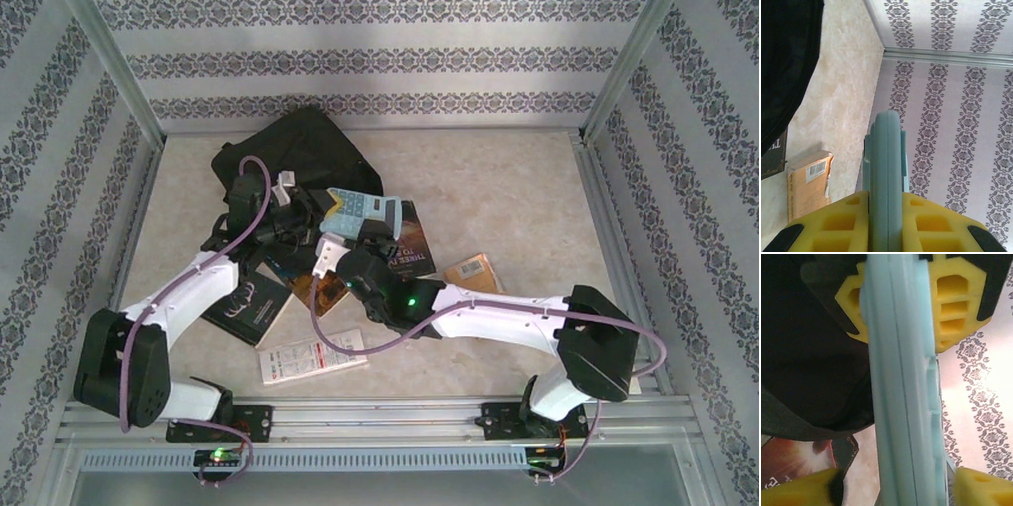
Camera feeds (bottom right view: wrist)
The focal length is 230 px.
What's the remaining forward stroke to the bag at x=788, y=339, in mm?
around 168 mm

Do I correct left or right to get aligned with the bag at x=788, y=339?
left

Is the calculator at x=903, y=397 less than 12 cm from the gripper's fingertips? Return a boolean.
true

